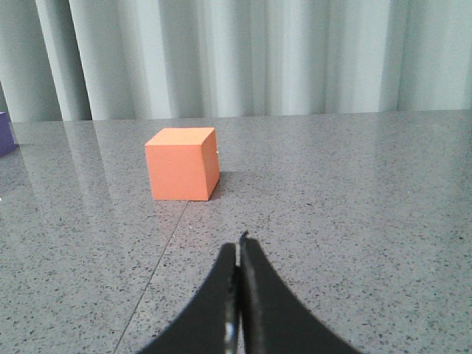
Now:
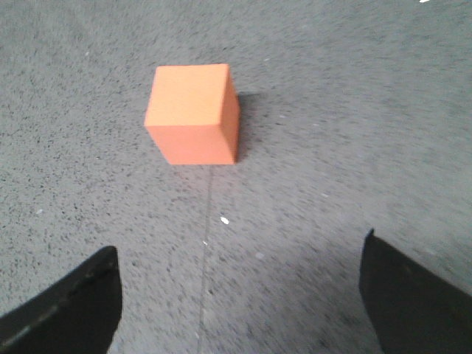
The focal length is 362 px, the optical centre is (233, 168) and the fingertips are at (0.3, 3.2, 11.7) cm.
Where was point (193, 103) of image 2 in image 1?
[185, 138]
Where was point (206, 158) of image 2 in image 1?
[185, 191]
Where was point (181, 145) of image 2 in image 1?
[168, 171]
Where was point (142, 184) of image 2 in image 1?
[125, 209]
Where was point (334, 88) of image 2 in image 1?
[295, 171]
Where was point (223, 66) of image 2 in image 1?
[211, 129]
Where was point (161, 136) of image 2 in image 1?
[155, 157]
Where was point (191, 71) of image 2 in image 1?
[186, 129]
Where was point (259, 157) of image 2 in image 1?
[230, 198]
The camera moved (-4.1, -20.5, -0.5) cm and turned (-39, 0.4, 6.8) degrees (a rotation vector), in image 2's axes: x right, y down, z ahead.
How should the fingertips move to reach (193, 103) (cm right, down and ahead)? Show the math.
Match in image 1: (185, 138)
Lens distortion: small
Without the rotation = (185, 138) rotated by (39, -0.4, -6.8) degrees = (141, -168)
Disparity in y = -168 - 103 = -271 px
Pixels from centre = -168 - 168 = -336 px
Depth = (focal length * move down - pixels from centre * move ahead) / disparity = (362 * (-20.5) - (-336) * (-0.5)) / (-271) = (-7421 - 168) / (-271) = -7589 / (-271) = 28.0 cm
Right of the camera = (x - centre x) * depth / focal length = (193 - 233) * 28.0 / 362 = -3.1 cm
Down from the camera = (y - centre y) * depth / focal length = (103 - 168) * 28.0 / 362 = -5.0 cm
From the fingertips = (right, down, depth) - fingertips = (-3.1, -5.0, 28.0) - (0.3, 3.2, 11.7) = (-3.4, -8.2, 16.3) cm
Would closing now pinch that exact spot? no
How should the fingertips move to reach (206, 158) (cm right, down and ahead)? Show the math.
Match in image 1: (185, 191)
Lens distortion: small
Without the rotation = (185, 191) rotated by (39, -0.4, -6.8) degrees = (158, -80)
Disparity in y = -80 - 158 = -238 px
Pixels from centre = -80 - 168 = -248 px
Depth = (focal length * move down - pixels from centre * move ahead) / disparity = (362 * (-20.5) - (-248) * (-0.5)) / (-238) = (-7421 - 124) / (-238) = -7545 / (-238) = 31.7 cm
Right of the camera = (x - centre x) * depth / focal length = (206 - 233) * 31.7 / 362 = -2.4 cm
Down from the camera = (y - centre y) * depth / focal length = (158 - 168) * 31.7 / 362 = -0.9 cm
From the fingertips = (right, down, depth) - fingertips = (-2.4, -0.9, 31.7) - (0.3, 3.2, 11.7) = (-2.7, -4.1, 20.0) cm
Would closing now pinch that exact spot? no
